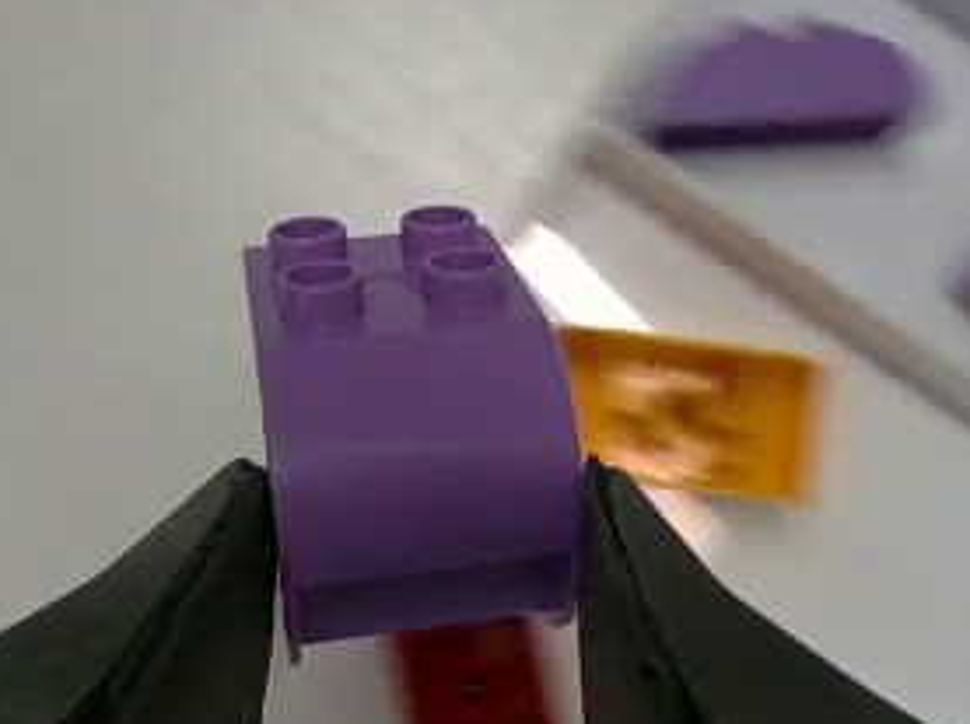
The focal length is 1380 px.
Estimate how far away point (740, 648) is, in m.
0.09
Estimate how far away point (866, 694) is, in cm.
8.5
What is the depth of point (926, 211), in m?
0.33
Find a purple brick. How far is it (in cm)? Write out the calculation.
Pixel: (421, 428)
Opposite edges: (268, 440), (567, 406)
Apparent size = √((567 - 268)² + (440 - 406)²) = 301 px
Real size ≈ 3.1 cm
Depth = focal length × real size / apparent size = 1380 × 3.1 / 301 = 14.2 cm
